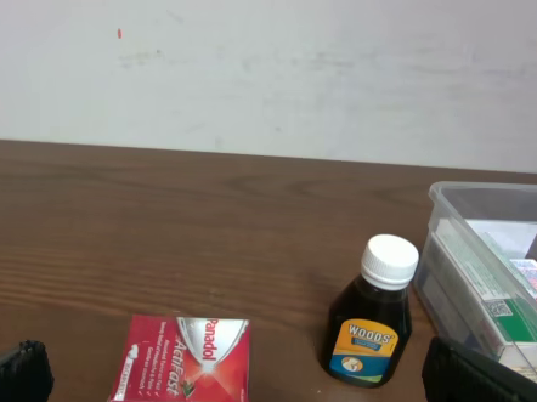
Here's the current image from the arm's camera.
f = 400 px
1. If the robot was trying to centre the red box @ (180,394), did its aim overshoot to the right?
yes
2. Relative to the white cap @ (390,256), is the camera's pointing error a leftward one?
yes
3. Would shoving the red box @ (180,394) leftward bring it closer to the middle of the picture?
no
